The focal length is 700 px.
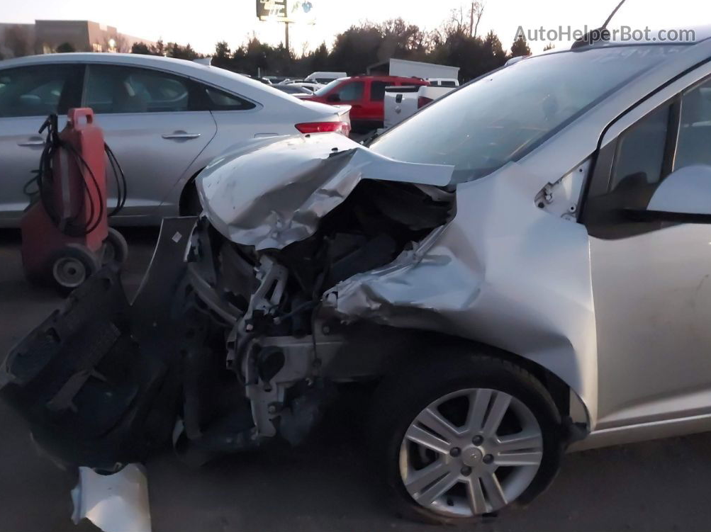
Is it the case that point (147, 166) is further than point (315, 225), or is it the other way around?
point (147, 166)

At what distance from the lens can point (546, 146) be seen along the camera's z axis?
2.58 metres

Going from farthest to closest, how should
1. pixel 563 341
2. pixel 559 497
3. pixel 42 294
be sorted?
pixel 42 294, pixel 559 497, pixel 563 341

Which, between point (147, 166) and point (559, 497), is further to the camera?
point (147, 166)

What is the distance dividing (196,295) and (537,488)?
5.68 feet

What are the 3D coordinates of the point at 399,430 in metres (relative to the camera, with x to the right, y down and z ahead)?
(0.16, 0.60, 2.55)

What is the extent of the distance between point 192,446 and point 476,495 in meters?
1.17

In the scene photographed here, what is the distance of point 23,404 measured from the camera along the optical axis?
271cm

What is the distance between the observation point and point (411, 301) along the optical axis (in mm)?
2394

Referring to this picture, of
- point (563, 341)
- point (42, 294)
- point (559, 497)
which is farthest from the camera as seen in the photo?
point (42, 294)

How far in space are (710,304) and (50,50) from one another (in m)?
27.7

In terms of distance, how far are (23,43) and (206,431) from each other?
2848 cm

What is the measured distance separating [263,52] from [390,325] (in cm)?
5012

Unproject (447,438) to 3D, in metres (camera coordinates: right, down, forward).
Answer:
(0.35, 0.65, 2.61)

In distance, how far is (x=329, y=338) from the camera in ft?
8.66

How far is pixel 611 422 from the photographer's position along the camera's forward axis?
8.75 feet

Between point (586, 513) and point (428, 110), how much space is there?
90.3 inches

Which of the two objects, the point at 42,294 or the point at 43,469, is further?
the point at 42,294

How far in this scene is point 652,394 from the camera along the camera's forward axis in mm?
2682

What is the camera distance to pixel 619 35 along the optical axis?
3.43 meters

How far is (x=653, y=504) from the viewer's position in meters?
2.88

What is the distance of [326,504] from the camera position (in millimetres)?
2855

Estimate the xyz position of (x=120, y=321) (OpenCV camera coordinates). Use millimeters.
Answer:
(-1118, 263, 3321)
